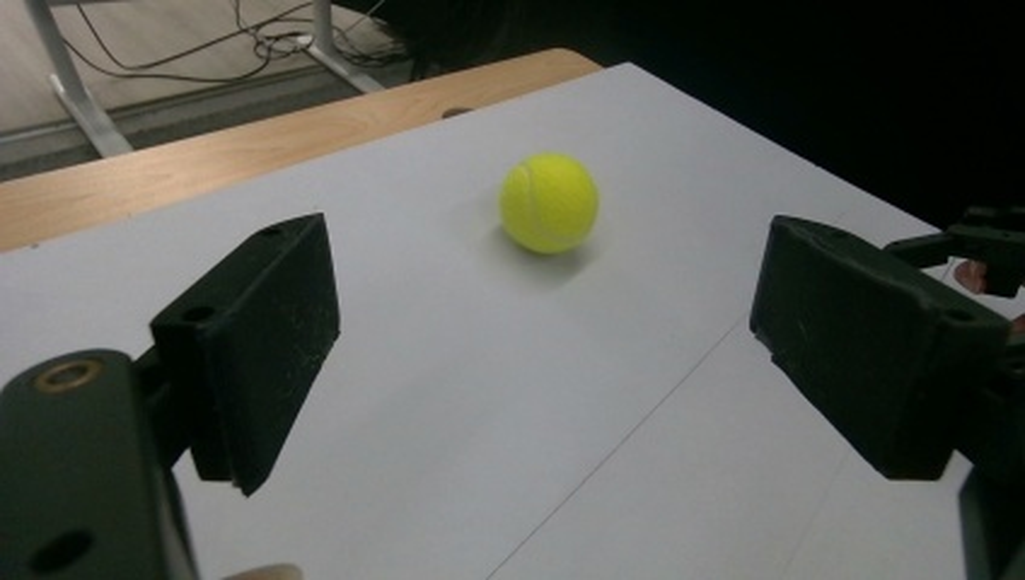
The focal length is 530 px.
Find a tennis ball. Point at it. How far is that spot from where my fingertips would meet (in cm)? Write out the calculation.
Where the fingertips would meet: pixel (535, 267), depth ≈ 10.8 cm
Tennis ball: pixel (549, 199), depth ≈ 32.6 cm
Forward = object depth - fingertip depth = 32.6 - 10.8 = 21.8 cm
Right of the fingertips ≈ 1.9 cm
Down from the fingertips ≈ -5.2 cm
Straight-line distance = √(forward² + right² + down²) = √(21.8² + 1.9² + (-5.2)²) = 22.5 cm
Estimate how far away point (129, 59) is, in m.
1.74
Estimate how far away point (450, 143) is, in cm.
44.7
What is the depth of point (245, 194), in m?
0.36
